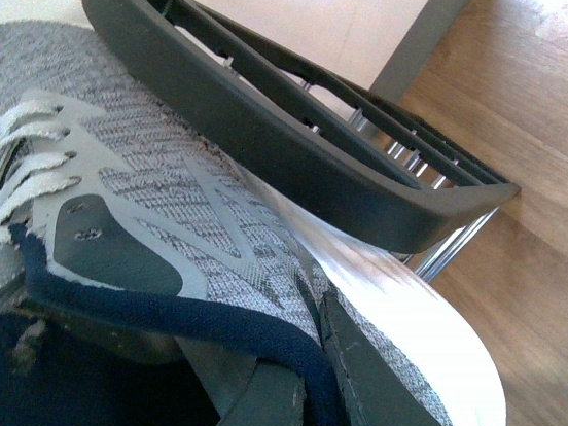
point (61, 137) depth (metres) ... 0.12
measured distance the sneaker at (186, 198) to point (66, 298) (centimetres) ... 4
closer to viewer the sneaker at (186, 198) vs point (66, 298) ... point (66, 298)
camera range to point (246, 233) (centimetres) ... 10
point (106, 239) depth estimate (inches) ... 3
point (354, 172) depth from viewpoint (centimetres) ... 13
